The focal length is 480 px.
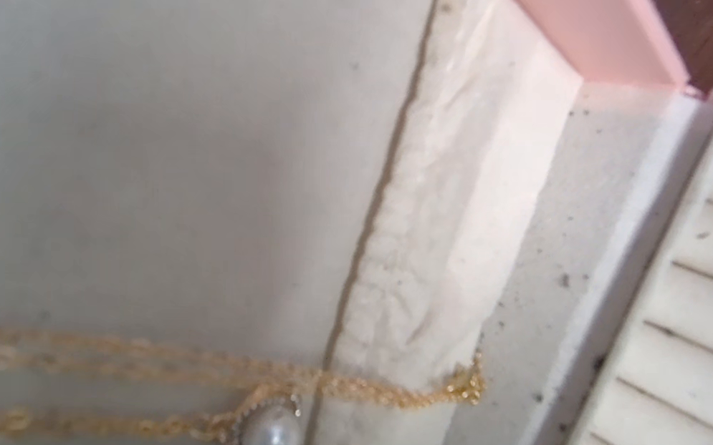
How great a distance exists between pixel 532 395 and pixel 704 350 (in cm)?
3.9

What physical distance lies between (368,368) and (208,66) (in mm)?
64

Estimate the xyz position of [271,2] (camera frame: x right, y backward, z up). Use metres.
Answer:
(-0.012, -0.066, 0.029)

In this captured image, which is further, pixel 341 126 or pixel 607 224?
pixel 607 224

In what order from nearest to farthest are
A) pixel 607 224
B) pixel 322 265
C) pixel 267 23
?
pixel 267 23 → pixel 322 265 → pixel 607 224

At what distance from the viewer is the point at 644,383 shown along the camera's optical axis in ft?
0.39

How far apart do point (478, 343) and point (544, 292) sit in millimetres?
21

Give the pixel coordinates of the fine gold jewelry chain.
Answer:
(85, 360)

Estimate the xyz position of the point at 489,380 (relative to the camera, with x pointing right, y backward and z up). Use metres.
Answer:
(0.033, -0.124, -0.037)

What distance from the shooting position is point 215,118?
0.219 feet

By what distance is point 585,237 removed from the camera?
124mm

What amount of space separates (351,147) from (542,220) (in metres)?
0.07

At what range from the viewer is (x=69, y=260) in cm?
6.0

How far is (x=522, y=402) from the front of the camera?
4.80 inches

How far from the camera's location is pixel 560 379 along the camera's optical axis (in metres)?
0.12

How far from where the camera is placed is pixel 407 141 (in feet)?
0.30

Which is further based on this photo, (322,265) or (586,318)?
(586,318)

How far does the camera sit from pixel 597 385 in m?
0.12
